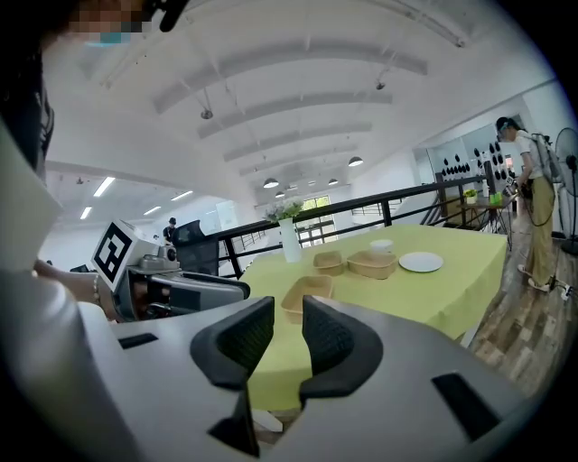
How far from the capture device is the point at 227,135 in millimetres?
3191

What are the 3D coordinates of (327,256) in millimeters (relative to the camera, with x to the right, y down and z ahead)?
(186, 136, 615)

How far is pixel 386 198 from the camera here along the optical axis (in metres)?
1.02

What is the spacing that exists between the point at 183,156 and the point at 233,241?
9.718ft

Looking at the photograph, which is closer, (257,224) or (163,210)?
(257,224)

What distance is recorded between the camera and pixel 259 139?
3734 millimetres

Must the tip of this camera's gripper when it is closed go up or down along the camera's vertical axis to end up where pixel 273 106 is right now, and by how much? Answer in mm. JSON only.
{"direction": "up", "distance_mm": 2980}

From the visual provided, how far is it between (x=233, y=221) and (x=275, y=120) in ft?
13.04

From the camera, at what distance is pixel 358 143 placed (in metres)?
4.69

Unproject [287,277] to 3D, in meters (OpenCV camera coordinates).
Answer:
(0.001, 0.208, 0.548)

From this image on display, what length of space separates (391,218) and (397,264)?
86.8 cm

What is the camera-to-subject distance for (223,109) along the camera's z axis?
2325 millimetres

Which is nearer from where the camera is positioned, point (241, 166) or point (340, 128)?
point (340, 128)

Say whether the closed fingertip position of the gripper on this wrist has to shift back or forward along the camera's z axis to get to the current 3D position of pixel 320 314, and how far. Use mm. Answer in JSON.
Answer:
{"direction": "back", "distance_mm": 26}

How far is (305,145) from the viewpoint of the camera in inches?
173.54

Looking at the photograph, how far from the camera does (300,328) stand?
266 mm

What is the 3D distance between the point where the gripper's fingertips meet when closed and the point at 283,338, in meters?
0.23

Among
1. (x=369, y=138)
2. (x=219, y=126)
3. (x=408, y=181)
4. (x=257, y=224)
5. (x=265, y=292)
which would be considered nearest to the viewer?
(x=265, y=292)

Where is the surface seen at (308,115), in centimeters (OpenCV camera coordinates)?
(57.8, -308.4, 312.0)

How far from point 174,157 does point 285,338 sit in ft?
11.75

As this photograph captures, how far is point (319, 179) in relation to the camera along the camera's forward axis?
624.9 cm

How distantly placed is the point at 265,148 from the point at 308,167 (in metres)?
2.24

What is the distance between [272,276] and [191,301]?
19.85 inches

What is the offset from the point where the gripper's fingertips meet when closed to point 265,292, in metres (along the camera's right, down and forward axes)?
(-0.074, 0.183, 0.355)

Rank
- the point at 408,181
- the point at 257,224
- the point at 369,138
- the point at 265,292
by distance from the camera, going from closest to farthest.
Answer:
the point at 265,292, the point at 257,224, the point at 408,181, the point at 369,138

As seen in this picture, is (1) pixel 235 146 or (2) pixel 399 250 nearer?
(2) pixel 399 250

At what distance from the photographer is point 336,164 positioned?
5.63m
